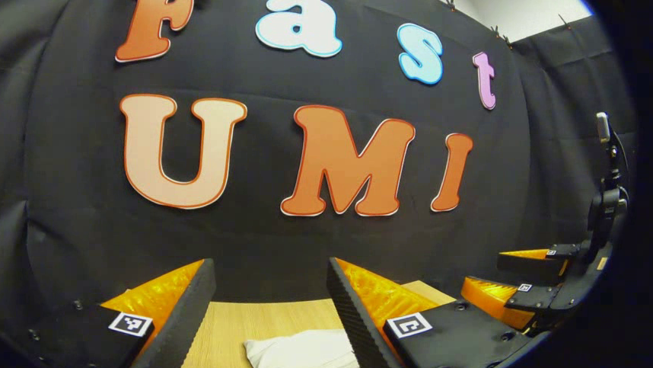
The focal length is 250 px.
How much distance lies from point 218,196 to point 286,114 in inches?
9.75

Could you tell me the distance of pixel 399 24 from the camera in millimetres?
497

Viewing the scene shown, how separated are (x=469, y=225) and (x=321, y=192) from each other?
2.044 ft

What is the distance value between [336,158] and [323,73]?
0.713 feet

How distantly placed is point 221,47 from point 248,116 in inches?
7.36

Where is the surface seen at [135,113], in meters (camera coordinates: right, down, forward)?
(-0.386, -0.159, 0.364)

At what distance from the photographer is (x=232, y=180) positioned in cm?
48.6

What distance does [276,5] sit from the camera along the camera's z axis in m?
0.40

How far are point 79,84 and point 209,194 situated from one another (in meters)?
0.45

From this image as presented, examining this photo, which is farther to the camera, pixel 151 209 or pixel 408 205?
pixel 408 205

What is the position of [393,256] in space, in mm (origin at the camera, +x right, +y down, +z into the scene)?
(208, 244, 683)

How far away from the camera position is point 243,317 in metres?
0.55

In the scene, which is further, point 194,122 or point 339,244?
point 339,244

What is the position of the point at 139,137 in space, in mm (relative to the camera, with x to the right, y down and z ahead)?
(-377, -101, 381)

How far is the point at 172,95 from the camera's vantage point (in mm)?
390

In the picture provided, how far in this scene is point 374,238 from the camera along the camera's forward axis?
2.077 ft

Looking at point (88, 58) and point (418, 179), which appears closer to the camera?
point (88, 58)

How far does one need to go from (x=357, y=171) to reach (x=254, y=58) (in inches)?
14.40

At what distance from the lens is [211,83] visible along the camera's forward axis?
41.5 centimetres

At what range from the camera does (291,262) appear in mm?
591

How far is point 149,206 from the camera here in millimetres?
428
